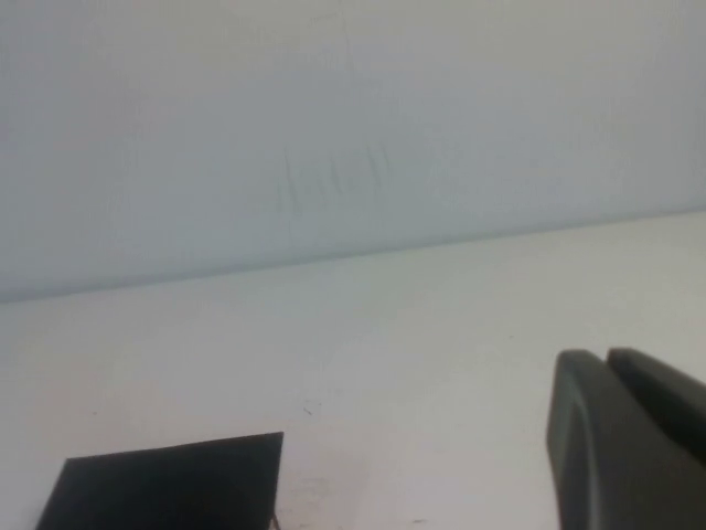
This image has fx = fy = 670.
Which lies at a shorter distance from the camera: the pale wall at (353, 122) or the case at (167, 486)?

the case

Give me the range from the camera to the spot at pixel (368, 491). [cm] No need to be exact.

48cm

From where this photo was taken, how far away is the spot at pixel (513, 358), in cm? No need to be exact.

59cm

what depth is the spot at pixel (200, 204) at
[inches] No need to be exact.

32in

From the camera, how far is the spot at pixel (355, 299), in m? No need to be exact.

0.75m

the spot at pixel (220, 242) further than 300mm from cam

yes

